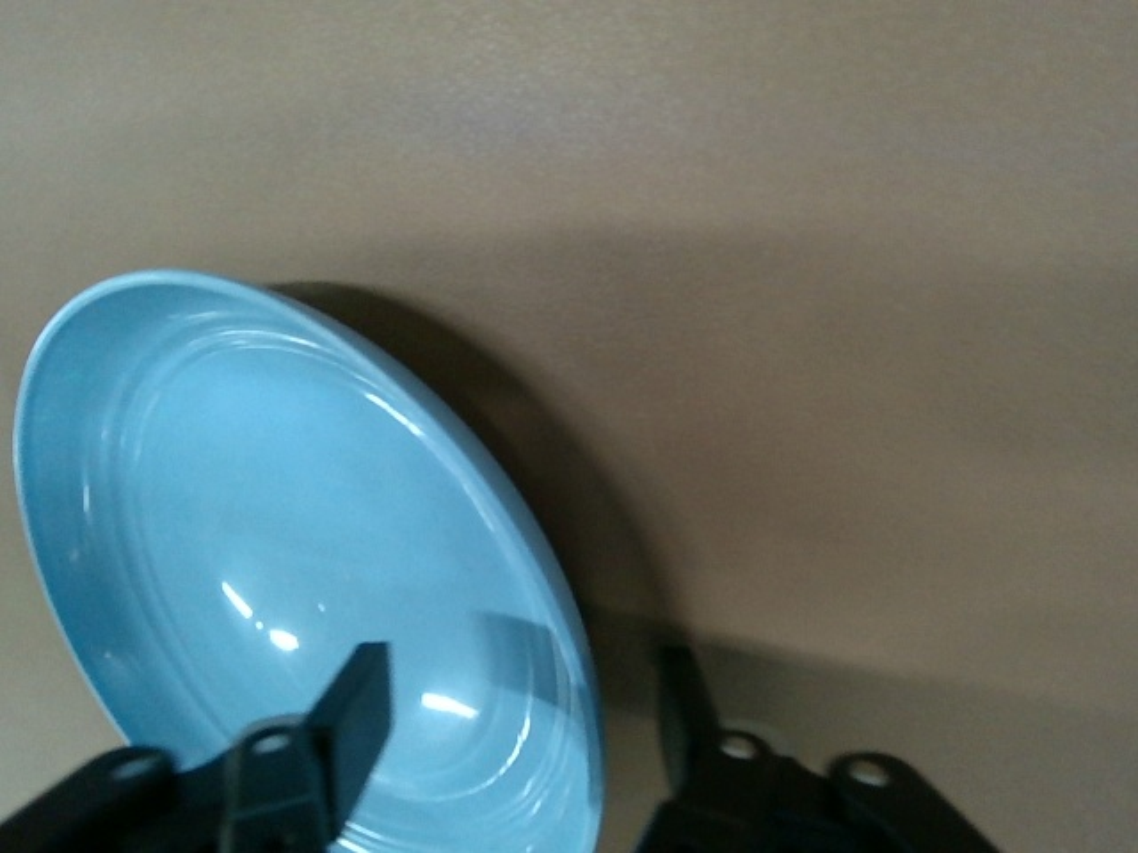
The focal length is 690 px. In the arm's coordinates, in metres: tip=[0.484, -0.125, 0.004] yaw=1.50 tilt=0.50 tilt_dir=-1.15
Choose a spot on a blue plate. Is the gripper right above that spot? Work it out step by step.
Blue plate: at (251, 498)
Going straight down, the gripper lands at: (529, 678)
Error right in the picture ≈ -0.088 m
Error up in the picture ≈ 0.029 m
Picture right, in the arm's axes = (cos(yaw), sin(yaw)) = (cos(1.50), sin(1.50)) = (0.071, 0.997)
Picture up, in the arm's axes = (-sin(yaw), cos(yaw)) = (-0.997, 0.071)
Move = error right · picture right + error up · picture up = -0.088 · (0.071, 0.997) + 0.029 · (-0.997, 0.071) = (-0.035, -0.086) m
Target = tip + move = (0.484, -0.125) + (-0.035, -0.086) = (0.449, -0.211) m
Distance to move = √((-0.035)² + (-0.086)²) = 0.093 m
Lined up (within 0.02 m)? 0.093 ≥ 0.02, so no
